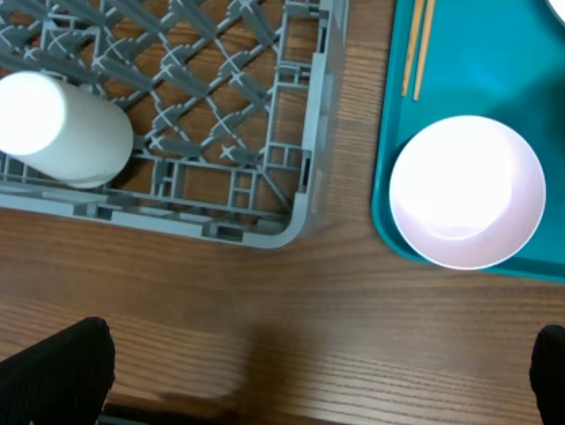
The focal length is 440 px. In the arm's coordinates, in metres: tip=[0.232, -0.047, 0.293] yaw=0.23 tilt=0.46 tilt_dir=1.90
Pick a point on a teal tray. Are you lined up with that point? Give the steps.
Teal tray: at (514, 72)
Where the gripper would land: (339, 226)
Error right in the picture: about 0.151 m
Error up in the picture: about 0.137 m
Picture right, in the arm's axes = (cos(yaw), sin(yaw)) = (cos(0.23), sin(0.23)) = (0.974, 0.228)
Picture up, in the arm's axes = (-sin(yaw), cos(yaw)) = (-0.228, 0.974)
Move = error right * picture right + error up * picture up = 0.151 * (0.974, 0.228) + 0.137 * (-0.228, 0.974) = (0.116, 0.168) m
New position = tip + move = (0.232, -0.047) + (0.116, 0.168) = (0.348, 0.121) m
Distance to move = sqrt(0.116^2 + 0.168^2) = 0.204 m
Lined up (within 0.02 m)? 0.204 >= 0.02, so no
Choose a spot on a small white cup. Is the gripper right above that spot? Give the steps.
Small white cup: at (54, 126)
Where the gripper would land: (339, 226)
Error right in the picture: about -0.181 m
Error up in the picture: about 0.072 m
Picture right, in the arm's axes = (cos(yaw), sin(yaw)) = (cos(0.23), sin(0.23)) = (0.974, 0.228)
Picture up, in the arm's axes = (-sin(yaw), cos(yaw)) = (-0.228, 0.974)
Move = error right * picture right + error up * picture up = -0.181 * (0.974, 0.228) + 0.072 * (-0.228, 0.974) = (-0.193, 0.029) m
New position = tip + move = (0.232, -0.047) + (-0.193, 0.029) = (0.039, -0.018) m
Distance to move = sqrt((-0.193)^2 + 0.029^2) = 0.195 m
Lined up (within 0.02 m)? 0.195 >= 0.02, so no
